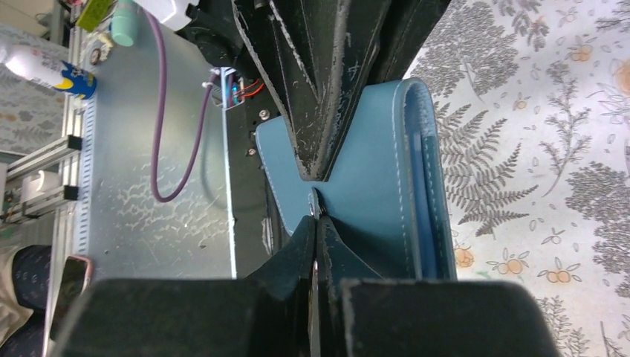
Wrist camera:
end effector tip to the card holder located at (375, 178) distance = 0.046 m.
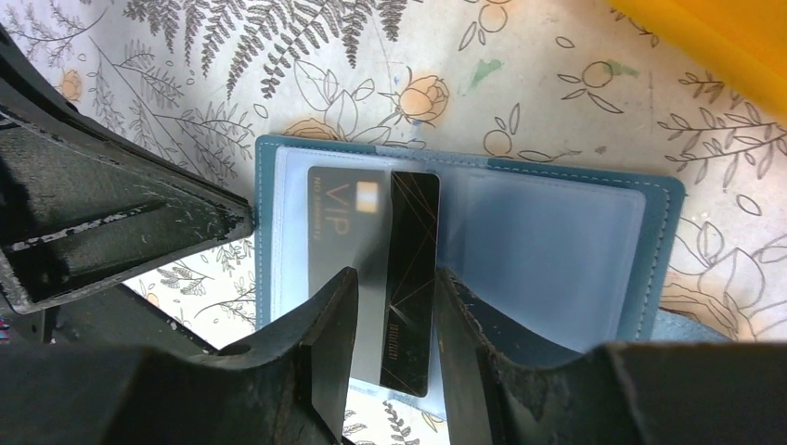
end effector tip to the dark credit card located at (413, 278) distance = 0.008 m.
